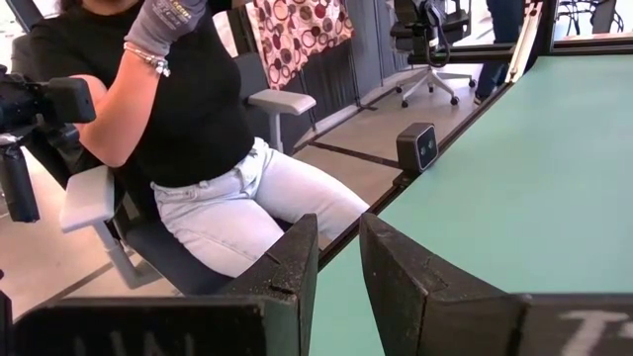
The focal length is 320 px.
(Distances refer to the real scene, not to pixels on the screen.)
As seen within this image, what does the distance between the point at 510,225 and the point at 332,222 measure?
0.591 meters

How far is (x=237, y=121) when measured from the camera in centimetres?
71.6

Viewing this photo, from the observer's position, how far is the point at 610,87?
462 mm

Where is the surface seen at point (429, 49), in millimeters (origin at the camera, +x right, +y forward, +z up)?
(272, 760, 307)

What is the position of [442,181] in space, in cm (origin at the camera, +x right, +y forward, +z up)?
(14.3, 36.1, -0.3)

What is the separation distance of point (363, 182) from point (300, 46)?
1.083 metres

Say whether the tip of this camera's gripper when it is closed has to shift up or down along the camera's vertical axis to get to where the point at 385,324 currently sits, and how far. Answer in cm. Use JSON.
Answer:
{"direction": "down", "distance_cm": 1.9}

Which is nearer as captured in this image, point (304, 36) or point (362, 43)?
point (304, 36)

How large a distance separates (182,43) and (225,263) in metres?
0.484

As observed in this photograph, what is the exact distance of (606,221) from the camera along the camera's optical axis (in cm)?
26.4

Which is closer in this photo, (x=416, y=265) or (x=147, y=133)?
(x=416, y=265)

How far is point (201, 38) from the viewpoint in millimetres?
606

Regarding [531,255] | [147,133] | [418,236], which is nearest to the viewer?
[531,255]

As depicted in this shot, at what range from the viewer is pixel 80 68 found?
20.26 inches

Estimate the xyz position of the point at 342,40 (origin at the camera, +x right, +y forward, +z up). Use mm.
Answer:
(204, 2423, 1051)

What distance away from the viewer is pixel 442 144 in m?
0.432

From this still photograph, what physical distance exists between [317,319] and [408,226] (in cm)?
12.5

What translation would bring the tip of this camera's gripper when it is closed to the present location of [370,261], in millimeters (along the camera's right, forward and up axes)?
(5, -16, -5)

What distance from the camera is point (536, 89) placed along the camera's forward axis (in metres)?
0.515

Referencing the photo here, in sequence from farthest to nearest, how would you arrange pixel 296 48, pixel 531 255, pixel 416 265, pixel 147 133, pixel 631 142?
pixel 296 48 → pixel 147 133 → pixel 631 142 → pixel 531 255 → pixel 416 265

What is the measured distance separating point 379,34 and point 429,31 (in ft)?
6.911

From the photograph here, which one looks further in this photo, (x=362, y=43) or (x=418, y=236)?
(x=362, y=43)

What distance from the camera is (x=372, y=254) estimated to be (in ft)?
0.297

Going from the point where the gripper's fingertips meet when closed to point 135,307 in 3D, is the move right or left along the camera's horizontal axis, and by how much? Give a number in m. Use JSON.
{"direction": "left", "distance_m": 0.029}

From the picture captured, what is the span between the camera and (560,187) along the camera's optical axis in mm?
310

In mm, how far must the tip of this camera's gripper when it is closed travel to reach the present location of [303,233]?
26

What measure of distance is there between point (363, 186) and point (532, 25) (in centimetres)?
123.3
